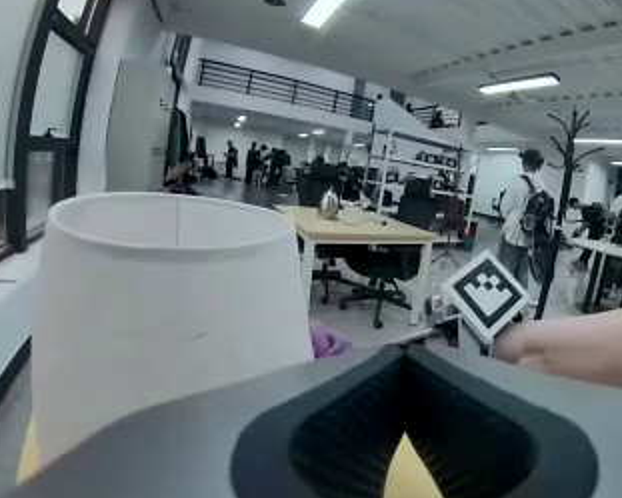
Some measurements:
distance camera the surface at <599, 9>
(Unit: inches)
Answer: 48.6 in
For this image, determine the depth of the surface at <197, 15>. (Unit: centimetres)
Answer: 327.7 cm
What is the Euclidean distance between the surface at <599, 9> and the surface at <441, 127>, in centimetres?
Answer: 291.5 cm
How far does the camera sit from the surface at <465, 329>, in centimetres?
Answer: 23.9 cm
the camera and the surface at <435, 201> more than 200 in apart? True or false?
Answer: false
